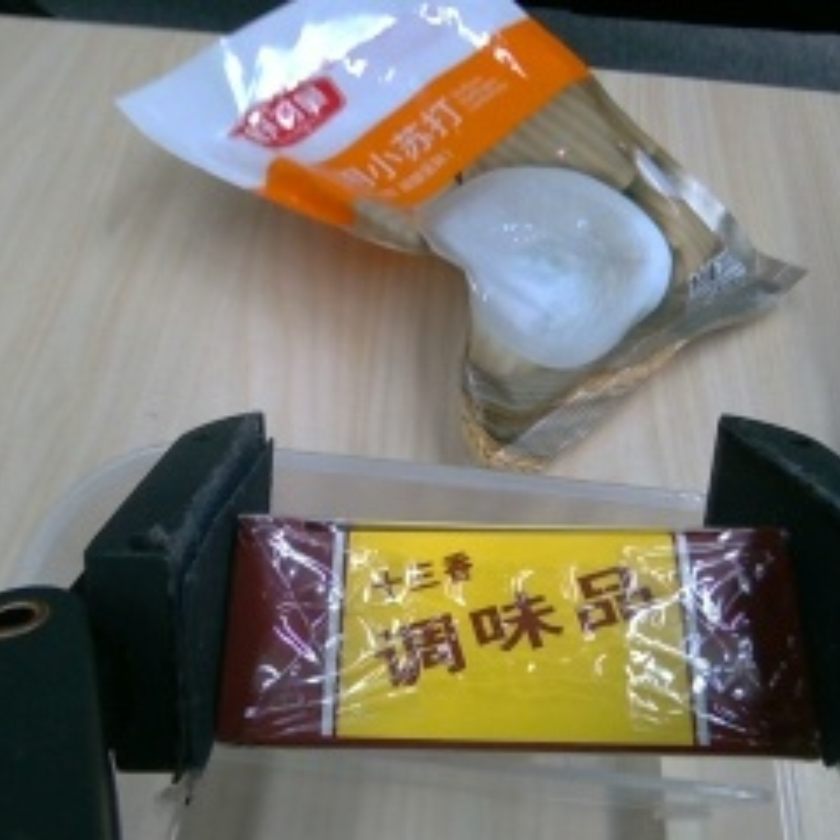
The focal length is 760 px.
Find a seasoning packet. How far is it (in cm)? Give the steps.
Position in the image: (596, 638)
Edge pixels: (227, 629), (798, 643)
Apparent size = sqrt((798 - 227)^2 + (643 - 629)^2) = 571 px
Physical size ≈ 5.8 cm
Distance from the camera = focal length * physical size / apparent size = 760 * 5.8 / 571 = 7.7 cm
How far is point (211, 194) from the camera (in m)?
0.303
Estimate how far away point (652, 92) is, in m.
0.347
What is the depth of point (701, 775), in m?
0.199
